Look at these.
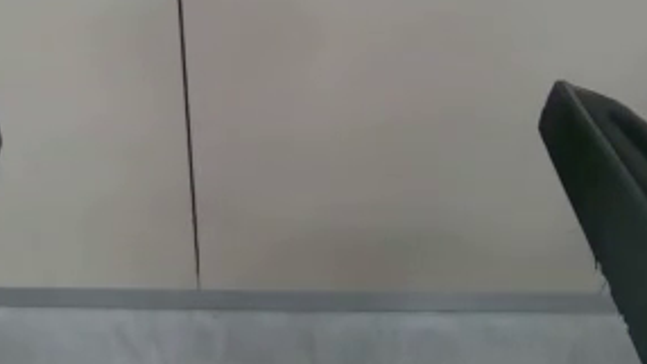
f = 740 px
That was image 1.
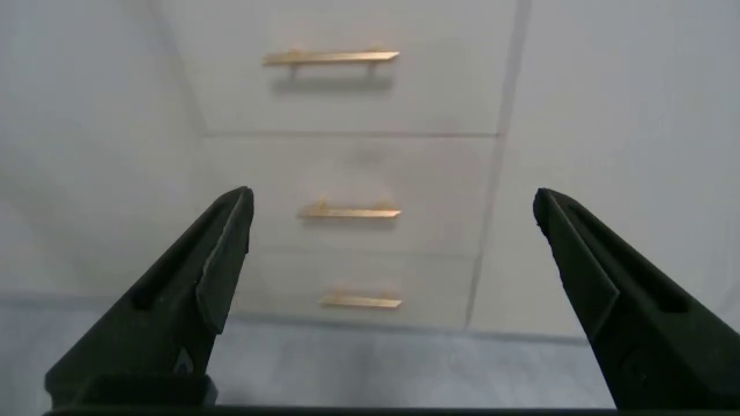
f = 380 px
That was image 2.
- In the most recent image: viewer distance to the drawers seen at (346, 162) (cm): 53.6
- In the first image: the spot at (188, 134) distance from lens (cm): 59.1
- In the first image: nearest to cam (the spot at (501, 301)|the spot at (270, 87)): spot at (270, 87)
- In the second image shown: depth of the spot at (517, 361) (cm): 78.5
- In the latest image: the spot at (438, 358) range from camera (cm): 80.4
